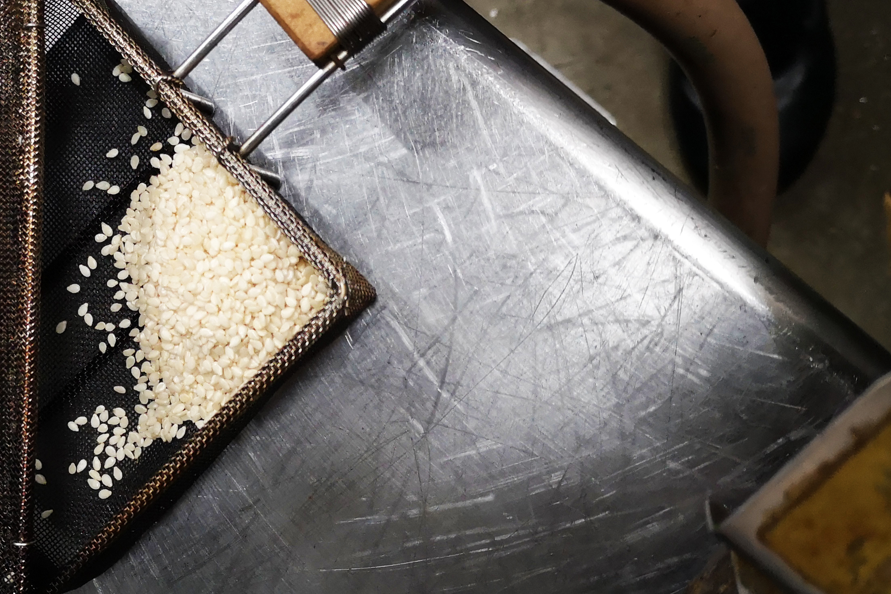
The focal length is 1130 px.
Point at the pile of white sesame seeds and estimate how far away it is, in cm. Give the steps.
Position in the image: (186, 298)
Opposite edges: (108, 496), (211, 155)
Apparent size = √((211 - 108)² + (496 - 155)²) = 356 px
Actual size ≈ 8.2 cm
Depth = focal length × actual size / apparent size = 1130 × 8.2 / 356 = 26.0 cm
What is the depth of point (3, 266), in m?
0.26
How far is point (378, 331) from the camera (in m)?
0.27
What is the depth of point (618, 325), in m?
0.26
